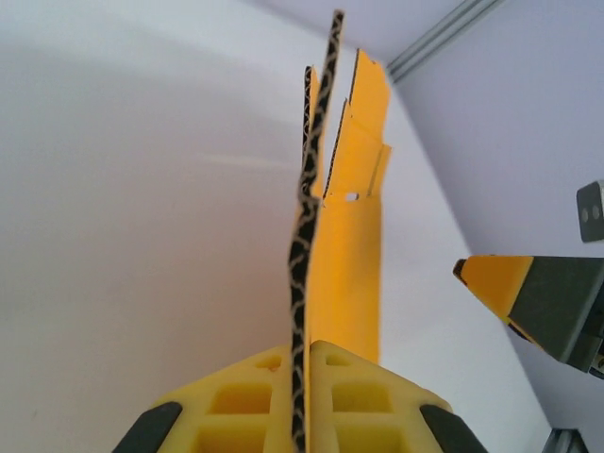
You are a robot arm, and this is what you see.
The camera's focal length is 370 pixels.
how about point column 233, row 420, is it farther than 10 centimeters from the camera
No
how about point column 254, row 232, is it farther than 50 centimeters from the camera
No
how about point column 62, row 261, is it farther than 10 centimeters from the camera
Yes
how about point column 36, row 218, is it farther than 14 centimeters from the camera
Yes
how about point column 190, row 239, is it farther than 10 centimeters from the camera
Yes
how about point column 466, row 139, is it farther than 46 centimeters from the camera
Yes
